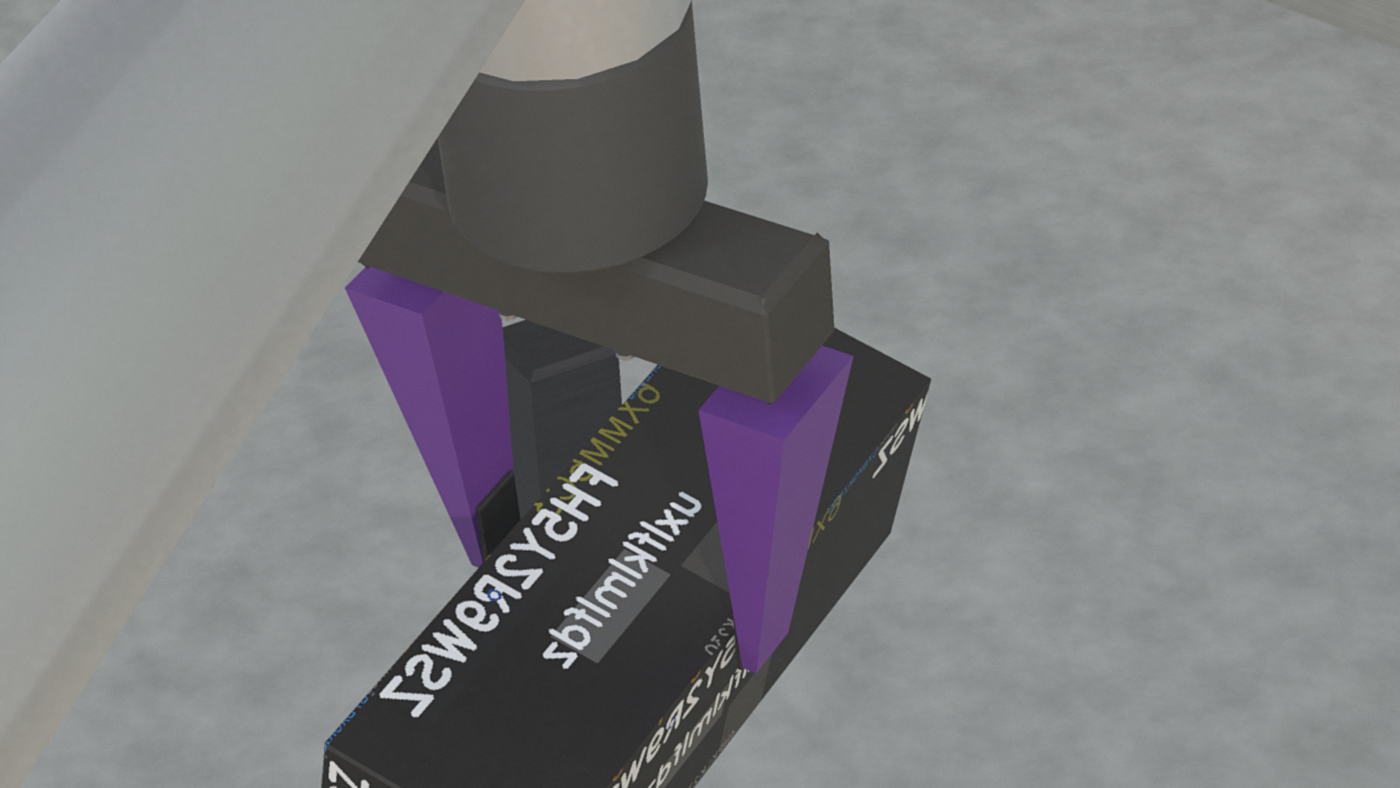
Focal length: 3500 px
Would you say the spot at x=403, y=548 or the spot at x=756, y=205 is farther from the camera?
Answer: the spot at x=756, y=205
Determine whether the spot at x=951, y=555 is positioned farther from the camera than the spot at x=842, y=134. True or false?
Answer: false
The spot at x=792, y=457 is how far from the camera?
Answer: approximately 2.8 ft
